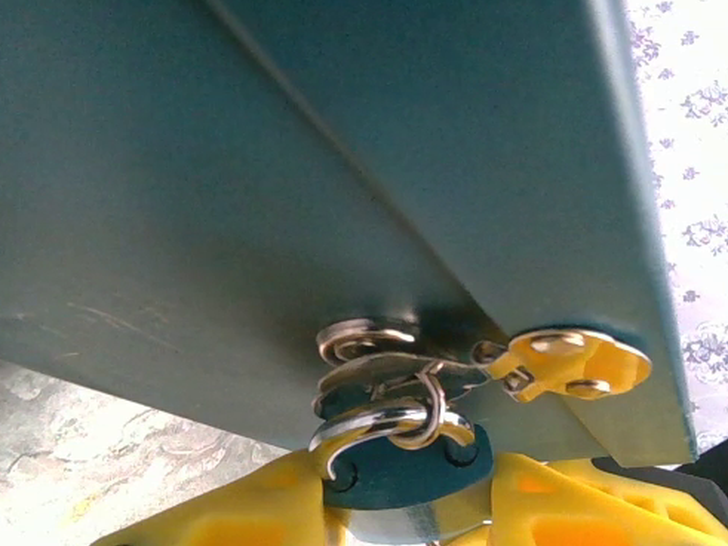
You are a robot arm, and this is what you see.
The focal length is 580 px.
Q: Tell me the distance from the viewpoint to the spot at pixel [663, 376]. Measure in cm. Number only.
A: 7.9
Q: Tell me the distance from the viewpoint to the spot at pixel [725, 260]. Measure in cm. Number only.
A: 50.8
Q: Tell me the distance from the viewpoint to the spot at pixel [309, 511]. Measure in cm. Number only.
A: 7.2
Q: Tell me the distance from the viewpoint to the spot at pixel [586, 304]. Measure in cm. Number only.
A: 6.3
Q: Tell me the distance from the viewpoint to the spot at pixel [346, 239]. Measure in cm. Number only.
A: 6.1
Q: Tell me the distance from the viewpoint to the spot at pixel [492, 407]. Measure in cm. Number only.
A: 10.2
